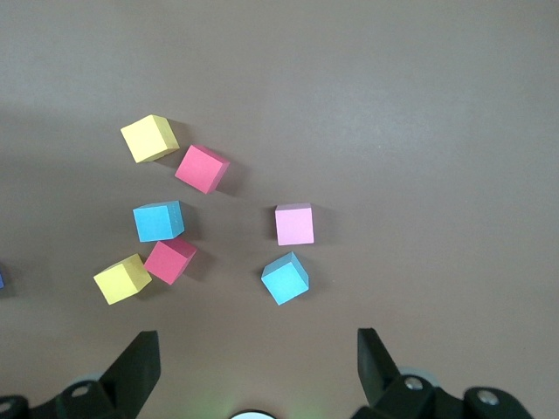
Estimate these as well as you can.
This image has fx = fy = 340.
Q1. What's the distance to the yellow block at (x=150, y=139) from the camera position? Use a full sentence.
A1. The range from the camera to the yellow block at (x=150, y=139) is 54.9 cm.

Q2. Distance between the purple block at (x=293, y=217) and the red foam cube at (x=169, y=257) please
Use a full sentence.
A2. The red foam cube at (x=169, y=257) lies at a distance from the purple block at (x=293, y=217) of about 22.8 cm.

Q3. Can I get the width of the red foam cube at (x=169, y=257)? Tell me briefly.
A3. The red foam cube at (x=169, y=257) is roughly 6.4 cm across.

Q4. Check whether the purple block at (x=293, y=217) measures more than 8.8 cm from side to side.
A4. No

